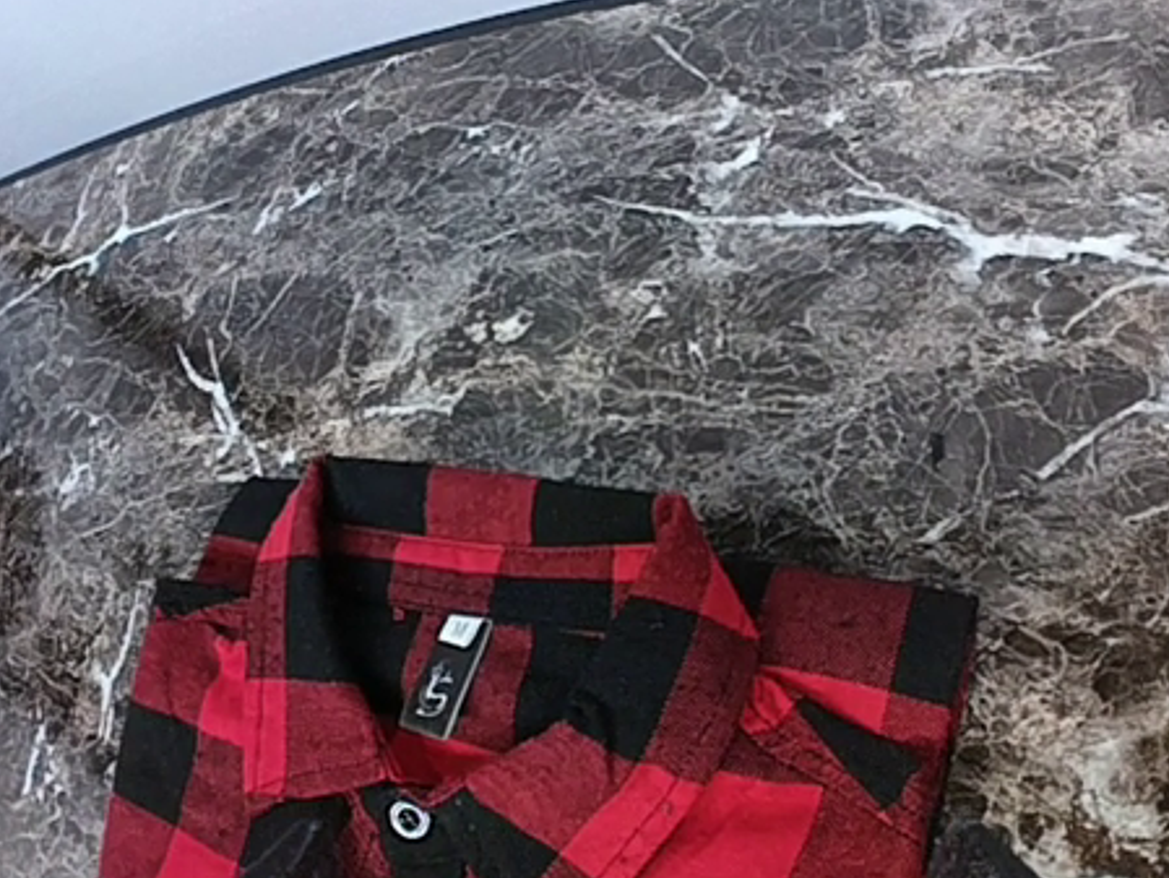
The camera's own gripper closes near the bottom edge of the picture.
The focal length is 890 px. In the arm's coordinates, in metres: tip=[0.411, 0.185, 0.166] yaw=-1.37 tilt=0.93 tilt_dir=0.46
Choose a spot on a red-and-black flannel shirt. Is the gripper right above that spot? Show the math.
Red-and-black flannel shirt: at (675, 795)
Where the gripper would land: (811, 835)
Error right in the image ≈ -0.031 m
Error up in the image ≈ 0.012 m
Image right, in the arm's axes = (cos(yaw), sin(yaw)) = (cos(-1.37), sin(-1.37)) = (0.199, -0.980)
Image up, in the arm's axes = (-sin(yaw), cos(yaw)) = (0.980, 0.199)
Move = error right × image right + error up × image up = -0.031 × (0.199, -0.980) + 0.012 × (0.980, 0.199) = (0.006, 0.033) m
Goal = tip + move = (0.411, 0.185) + (0.006, 0.033) = (0.417, 0.218) m
Distance to move = √(0.006² + 0.033²) = 0.034 m
Lined up (within 0.02 m)? 0.034 ≥ 0.02, so no
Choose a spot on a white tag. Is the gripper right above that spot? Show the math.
White tag: at (462, 626)
Where the gripper would land: (811, 835)
Error right in the image ≈ -0.097 m
Error up in the image ≈ 0.062 m
Image right, in the arm's axes = (cos(yaw), sin(yaw)) = (cos(-1.37), sin(-1.37)) = (0.199, -0.980)
Image up, in the arm's axes = (-sin(yaw), cos(yaw)) = (0.980, 0.199)
Move = error right × image right + error up × image up = -0.097 × (0.199, -0.980) + 0.062 × (0.980, 0.199) = (0.041, 0.107) m
Goal = tip + move = (0.411, 0.185) + (0.041, 0.107) = (0.452, 0.292) m
Distance to move = √(0.041² + 0.107²) = 0.115 m
Lined up (within 0.02 m)? 0.115 ≥ 0.02, so no
